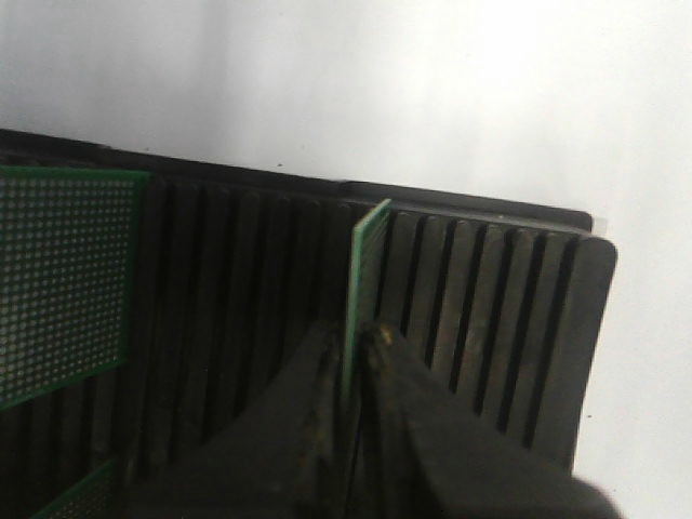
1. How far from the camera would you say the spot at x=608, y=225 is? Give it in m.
About 0.200 m
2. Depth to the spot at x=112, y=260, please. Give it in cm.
About 15.6 cm
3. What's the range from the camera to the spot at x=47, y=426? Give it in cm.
About 17.0 cm
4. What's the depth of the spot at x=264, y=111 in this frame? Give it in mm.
About 196 mm
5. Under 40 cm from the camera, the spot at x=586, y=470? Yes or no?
Yes
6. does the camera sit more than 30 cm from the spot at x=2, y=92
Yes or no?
No
